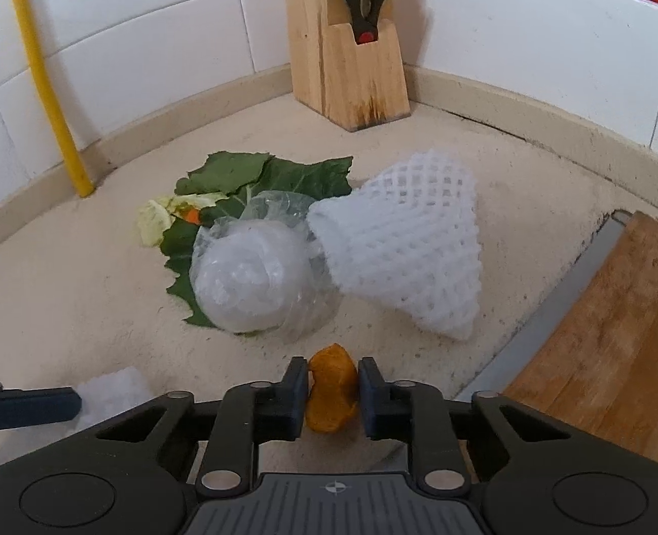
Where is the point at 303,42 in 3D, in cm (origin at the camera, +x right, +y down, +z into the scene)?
(-2.9, -25.0, 36.8)

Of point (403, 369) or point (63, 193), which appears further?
point (63, 193)

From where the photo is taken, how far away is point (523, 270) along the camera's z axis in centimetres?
20.3

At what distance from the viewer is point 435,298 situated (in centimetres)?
16.8

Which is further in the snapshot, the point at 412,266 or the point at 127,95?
the point at 127,95

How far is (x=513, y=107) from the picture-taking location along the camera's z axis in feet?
1.030

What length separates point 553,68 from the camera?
0.880 ft

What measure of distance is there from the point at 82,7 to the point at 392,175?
0.402 metres

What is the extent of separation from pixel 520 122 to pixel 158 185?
1.183ft

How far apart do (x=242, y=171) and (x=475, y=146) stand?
0.208 meters

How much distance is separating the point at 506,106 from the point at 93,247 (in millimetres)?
406

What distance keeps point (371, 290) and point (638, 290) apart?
143mm

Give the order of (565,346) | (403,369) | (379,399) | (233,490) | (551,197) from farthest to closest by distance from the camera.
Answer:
(551,197)
(403,369)
(565,346)
(379,399)
(233,490)

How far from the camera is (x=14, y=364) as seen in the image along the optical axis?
19.9 cm

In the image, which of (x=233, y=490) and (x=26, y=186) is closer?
(x=233, y=490)

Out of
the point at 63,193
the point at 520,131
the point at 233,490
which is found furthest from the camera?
the point at 63,193

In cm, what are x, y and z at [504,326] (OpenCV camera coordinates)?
(9.0, 3.0, 17.8)

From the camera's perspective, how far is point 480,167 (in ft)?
0.955

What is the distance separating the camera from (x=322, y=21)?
310 millimetres

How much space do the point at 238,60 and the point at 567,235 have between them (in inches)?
17.34

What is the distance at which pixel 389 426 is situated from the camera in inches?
3.59

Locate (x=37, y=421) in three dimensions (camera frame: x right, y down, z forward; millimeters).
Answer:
(-143, 73, 133)

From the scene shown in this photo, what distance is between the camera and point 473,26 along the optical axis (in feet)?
1.022
